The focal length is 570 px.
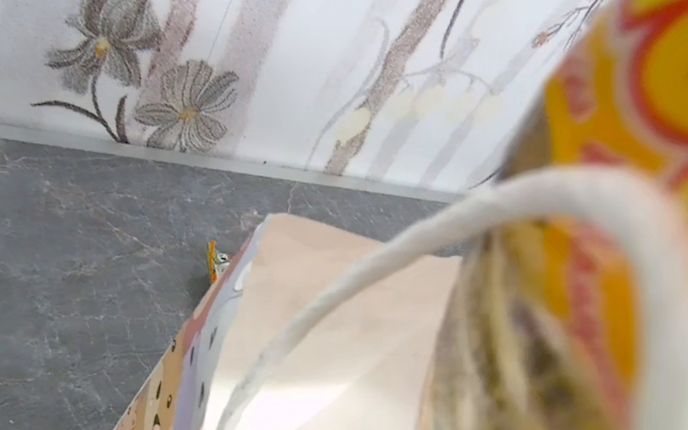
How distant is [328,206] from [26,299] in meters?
0.358

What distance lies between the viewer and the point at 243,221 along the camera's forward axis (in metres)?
0.561

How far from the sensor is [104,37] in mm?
485

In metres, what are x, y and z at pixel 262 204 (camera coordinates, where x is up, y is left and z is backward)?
(0.009, 0.087, -0.596)

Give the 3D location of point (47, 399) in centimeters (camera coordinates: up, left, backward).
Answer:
(-11.4, 19.8, -33.9)

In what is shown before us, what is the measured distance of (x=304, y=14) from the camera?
56.5 centimetres

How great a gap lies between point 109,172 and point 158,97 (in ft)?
0.304

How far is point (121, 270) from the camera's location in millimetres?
439

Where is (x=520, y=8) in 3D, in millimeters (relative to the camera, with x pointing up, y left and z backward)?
(196, -175, -685)

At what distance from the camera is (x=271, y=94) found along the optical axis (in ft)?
2.006

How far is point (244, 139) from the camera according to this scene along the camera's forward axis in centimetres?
63.5

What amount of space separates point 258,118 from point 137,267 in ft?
0.764

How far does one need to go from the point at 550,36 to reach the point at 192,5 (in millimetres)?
428

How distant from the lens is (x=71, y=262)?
0.416 m

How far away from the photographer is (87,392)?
0.359m

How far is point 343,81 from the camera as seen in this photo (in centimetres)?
64.5
